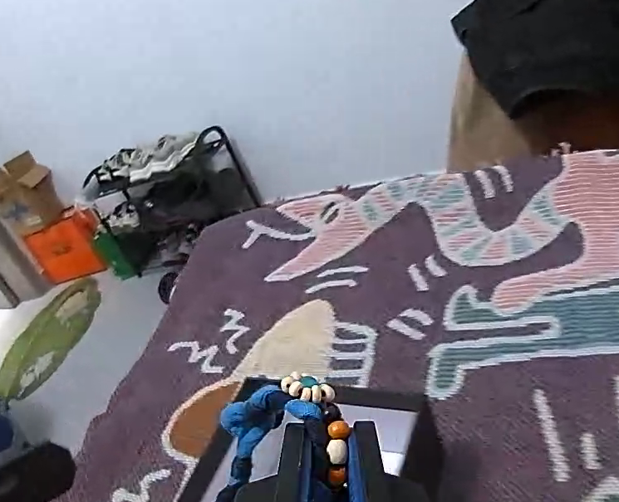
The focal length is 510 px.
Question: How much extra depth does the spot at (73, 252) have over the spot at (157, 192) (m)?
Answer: 0.50 m

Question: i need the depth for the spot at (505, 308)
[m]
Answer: 0.32 m

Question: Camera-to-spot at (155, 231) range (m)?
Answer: 2.06 m

